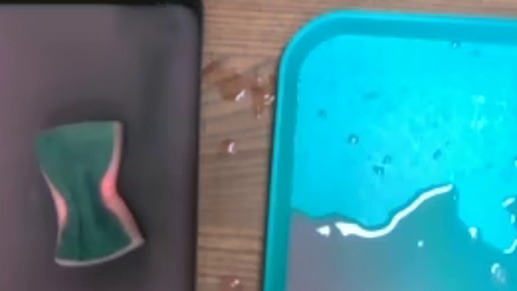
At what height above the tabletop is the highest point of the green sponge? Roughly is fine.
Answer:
3 centimetres
